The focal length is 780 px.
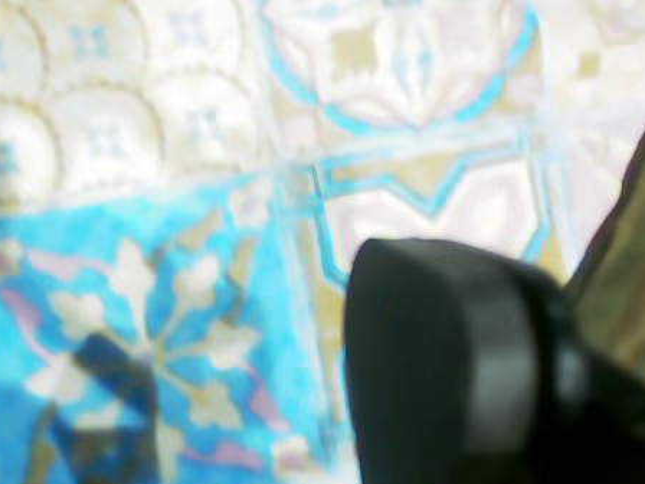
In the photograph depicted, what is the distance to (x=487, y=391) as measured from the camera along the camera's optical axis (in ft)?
0.24

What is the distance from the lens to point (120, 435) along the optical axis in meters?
0.20

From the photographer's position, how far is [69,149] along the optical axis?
0.683 ft

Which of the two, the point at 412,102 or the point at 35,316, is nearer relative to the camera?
the point at 35,316

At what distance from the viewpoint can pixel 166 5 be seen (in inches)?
8.98

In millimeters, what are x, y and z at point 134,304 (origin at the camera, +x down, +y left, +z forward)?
(16, 50, 205)

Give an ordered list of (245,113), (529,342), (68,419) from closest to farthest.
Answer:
(529,342)
(68,419)
(245,113)

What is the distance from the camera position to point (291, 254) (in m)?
0.23

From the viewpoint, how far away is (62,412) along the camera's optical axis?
0.626 ft

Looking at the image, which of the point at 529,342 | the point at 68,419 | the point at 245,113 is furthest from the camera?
the point at 245,113

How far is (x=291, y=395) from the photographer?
8.45 inches

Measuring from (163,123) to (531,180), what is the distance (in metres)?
0.11

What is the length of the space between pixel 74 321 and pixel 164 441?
1.57 inches

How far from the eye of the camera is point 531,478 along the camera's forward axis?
7.8cm

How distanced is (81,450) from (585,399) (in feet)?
0.48

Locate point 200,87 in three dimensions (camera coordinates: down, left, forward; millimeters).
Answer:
(-44, 35, 226)

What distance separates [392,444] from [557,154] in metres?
0.19

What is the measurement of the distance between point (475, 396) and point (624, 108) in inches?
8.69

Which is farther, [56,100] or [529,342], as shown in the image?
[56,100]

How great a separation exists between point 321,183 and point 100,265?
68mm

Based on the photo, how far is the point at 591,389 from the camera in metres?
0.08

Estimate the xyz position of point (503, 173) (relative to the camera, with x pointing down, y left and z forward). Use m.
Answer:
(-0.019, -0.051, 0.254)
